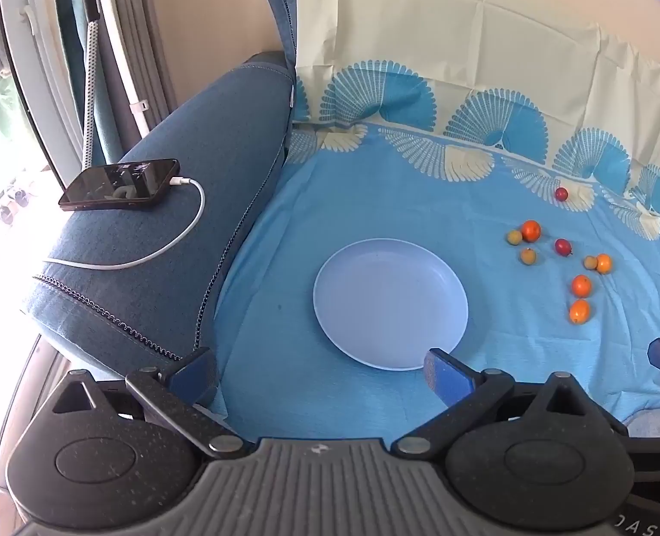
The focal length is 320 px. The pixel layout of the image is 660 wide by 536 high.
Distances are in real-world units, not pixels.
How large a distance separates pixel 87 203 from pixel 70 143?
785mm

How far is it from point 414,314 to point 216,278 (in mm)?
255

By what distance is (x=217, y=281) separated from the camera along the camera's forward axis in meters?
0.392

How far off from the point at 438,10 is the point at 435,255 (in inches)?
20.41

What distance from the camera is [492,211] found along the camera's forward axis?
0.529 metres

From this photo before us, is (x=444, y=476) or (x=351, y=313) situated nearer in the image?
(x=444, y=476)

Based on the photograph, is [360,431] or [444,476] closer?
[444,476]

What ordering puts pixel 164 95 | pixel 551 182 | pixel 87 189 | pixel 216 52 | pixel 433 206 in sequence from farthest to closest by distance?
pixel 164 95 > pixel 216 52 > pixel 551 182 > pixel 433 206 > pixel 87 189

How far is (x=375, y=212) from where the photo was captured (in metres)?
0.516

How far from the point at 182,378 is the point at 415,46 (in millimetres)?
697

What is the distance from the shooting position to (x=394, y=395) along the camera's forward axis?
33.0 cm

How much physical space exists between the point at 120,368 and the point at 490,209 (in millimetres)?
600

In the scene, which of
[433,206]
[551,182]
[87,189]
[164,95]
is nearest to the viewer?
[87,189]

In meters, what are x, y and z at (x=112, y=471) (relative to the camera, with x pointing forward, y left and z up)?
(0.042, 0.042, -0.039)

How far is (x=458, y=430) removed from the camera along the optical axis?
0.064 m

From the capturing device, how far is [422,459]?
2.21 inches

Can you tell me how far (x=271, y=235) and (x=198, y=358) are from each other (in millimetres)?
369

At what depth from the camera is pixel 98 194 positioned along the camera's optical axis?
28.8cm

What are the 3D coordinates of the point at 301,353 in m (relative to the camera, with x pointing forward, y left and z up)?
(0.362, 0.033, -0.100)

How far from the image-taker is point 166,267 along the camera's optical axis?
285 mm

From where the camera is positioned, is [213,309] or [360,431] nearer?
[360,431]

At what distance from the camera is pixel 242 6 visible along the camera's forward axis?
63.3cm

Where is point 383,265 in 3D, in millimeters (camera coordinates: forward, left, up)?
(436, -74, 3)
